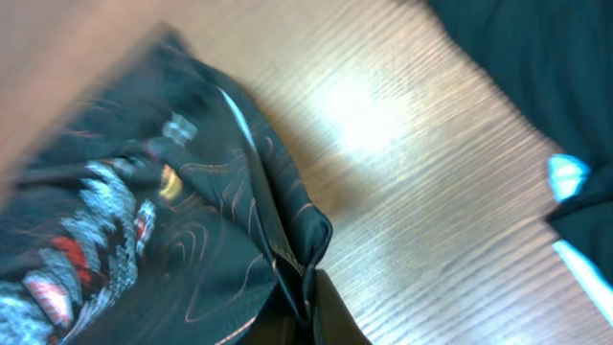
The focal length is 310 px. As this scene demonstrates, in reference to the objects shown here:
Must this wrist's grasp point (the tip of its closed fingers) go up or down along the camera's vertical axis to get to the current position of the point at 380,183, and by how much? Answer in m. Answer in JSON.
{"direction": "up", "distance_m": 0.022}

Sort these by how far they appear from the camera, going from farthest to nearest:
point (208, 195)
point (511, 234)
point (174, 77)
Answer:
point (174, 77) → point (208, 195) → point (511, 234)

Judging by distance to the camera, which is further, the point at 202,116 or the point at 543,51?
the point at 202,116

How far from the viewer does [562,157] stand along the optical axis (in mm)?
282

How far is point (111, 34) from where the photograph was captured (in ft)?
1.38

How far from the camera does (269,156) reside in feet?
1.14

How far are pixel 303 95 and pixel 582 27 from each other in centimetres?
24.8

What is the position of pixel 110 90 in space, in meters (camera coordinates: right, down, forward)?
(-0.262, -0.110, 0.418)

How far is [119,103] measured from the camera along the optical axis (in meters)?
0.41

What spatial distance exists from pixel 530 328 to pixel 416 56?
28.9 centimetres

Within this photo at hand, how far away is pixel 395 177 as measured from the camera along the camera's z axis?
326 mm

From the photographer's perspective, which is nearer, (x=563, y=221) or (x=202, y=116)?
(x=563, y=221)

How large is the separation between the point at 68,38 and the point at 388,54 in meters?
0.45

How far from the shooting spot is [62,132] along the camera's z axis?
439 millimetres

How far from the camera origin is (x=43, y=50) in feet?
1.48

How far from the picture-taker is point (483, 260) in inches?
12.00

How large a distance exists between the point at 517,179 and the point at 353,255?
0.18 meters

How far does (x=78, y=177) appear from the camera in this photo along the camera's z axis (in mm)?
422

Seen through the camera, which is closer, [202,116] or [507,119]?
[507,119]

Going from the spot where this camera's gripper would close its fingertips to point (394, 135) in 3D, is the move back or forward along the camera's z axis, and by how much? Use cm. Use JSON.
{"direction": "forward", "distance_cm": 23.2}

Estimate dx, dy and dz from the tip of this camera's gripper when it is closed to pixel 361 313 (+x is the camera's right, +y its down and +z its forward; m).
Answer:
(0.063, 0.119, 0.240)

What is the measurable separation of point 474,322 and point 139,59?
0.50m

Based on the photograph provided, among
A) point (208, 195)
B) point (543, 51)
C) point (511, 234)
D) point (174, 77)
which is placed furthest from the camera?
point (174, 77)

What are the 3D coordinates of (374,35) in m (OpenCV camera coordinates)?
(0.076, -0.145, 0.331)

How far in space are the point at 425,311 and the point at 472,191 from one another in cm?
13.3

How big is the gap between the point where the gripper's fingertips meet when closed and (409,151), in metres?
0.26

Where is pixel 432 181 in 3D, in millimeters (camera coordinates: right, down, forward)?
(132, 11, 317)
